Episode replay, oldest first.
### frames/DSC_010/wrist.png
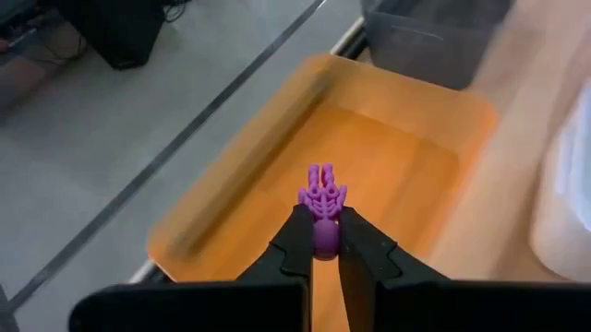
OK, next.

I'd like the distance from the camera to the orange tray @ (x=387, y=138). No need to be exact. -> 32 centimetres.
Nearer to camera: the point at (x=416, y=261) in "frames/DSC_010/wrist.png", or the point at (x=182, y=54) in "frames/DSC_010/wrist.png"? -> The point at (x=416, y=261) in "frames/DSC_010/wrist.png".
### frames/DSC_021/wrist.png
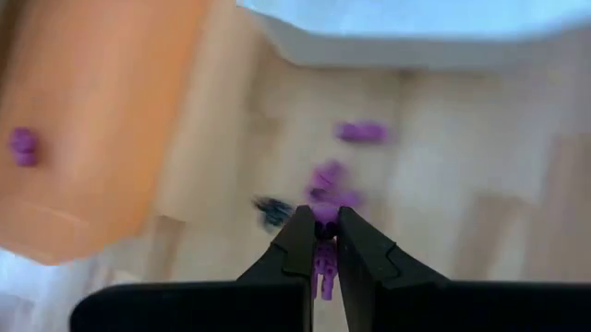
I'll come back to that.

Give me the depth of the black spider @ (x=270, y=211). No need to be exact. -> 22 centimetres.
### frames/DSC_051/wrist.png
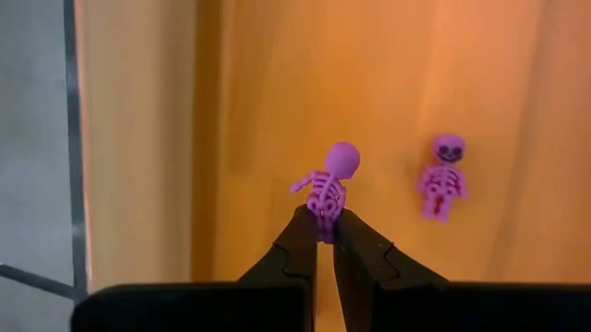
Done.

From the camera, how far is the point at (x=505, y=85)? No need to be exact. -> 12 centimetres.
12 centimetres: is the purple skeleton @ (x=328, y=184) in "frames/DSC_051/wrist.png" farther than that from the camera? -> Nope.
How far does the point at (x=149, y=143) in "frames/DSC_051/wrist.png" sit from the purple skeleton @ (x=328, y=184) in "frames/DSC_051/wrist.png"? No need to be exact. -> 7 centimetres.
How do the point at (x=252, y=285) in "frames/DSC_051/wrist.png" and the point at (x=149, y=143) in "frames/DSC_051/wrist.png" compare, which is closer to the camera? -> The point at (x=252, y=285) in "frames/DSC_051/wrist.png".
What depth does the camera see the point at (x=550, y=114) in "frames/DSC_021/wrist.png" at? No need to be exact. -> 20 centimetres.
